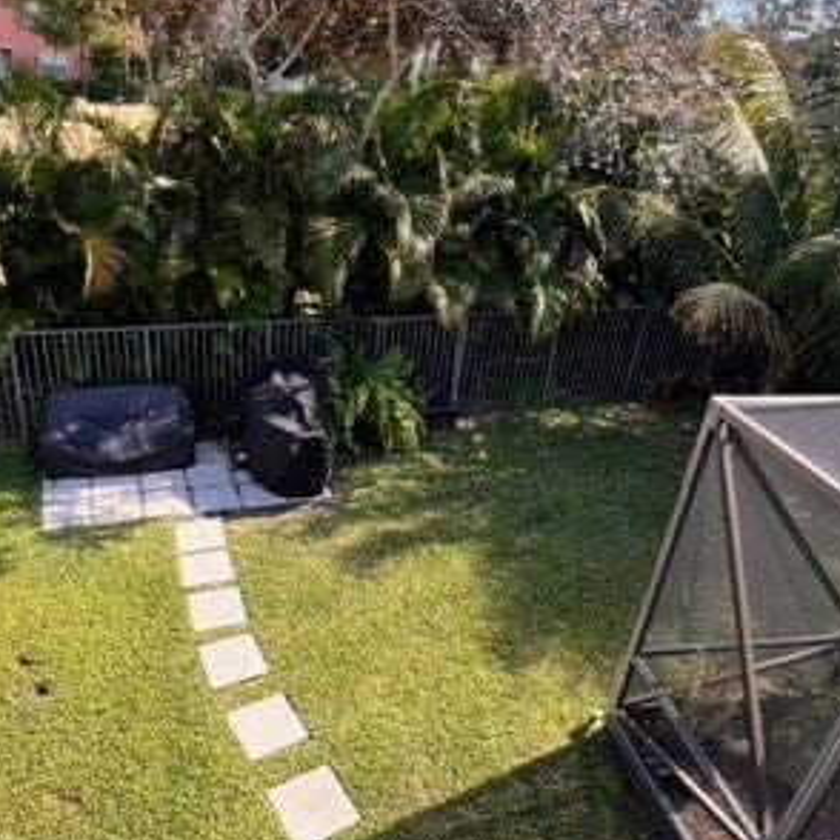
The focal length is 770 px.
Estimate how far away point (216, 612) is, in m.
4.969
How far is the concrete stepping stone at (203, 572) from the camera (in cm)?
536.7
